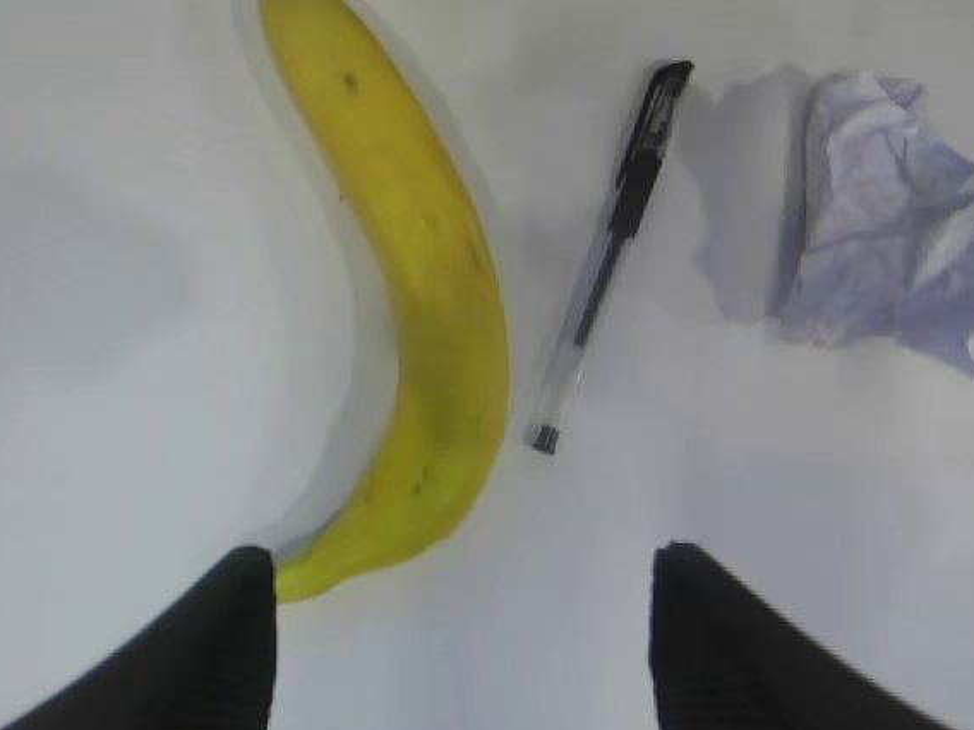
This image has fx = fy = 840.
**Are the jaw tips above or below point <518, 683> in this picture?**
above

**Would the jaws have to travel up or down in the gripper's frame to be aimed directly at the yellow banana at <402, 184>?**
up

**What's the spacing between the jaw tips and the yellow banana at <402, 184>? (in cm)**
approximately 16.4 centimeters

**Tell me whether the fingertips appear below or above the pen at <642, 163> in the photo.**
below

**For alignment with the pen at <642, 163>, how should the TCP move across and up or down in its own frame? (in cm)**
right: 6.6 centimeters, up: 3.8 centimeters

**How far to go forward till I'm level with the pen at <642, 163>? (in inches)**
approximately 8.3 inches

